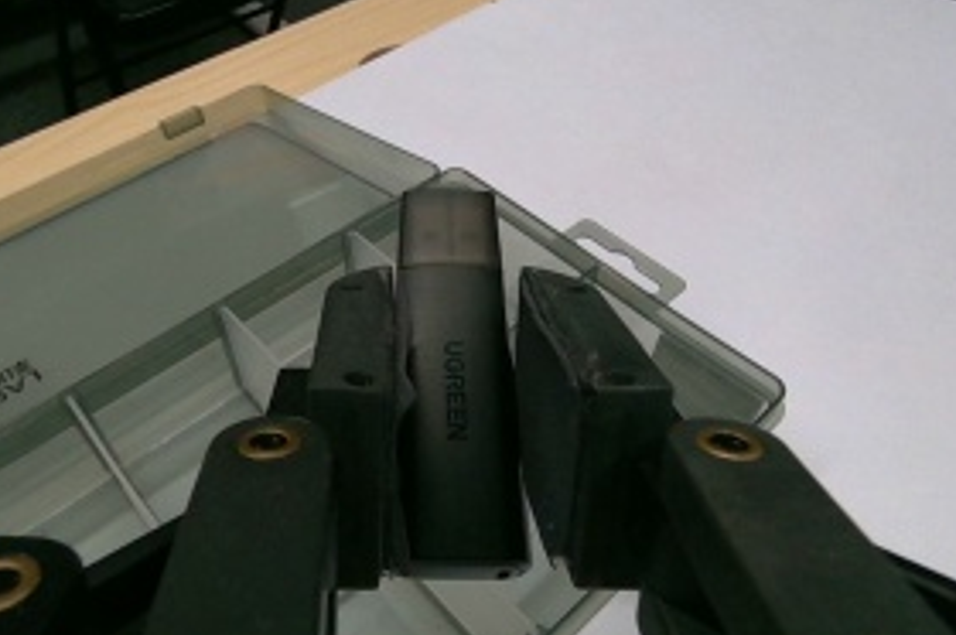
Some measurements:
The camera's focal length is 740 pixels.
Set the gripper width for the black USB stick at (462,503): how wide is it? Answer: 12 mm
What depth would a depth sensor at the camera report for the black USB stick at (462,503)? Answer: 86 mm
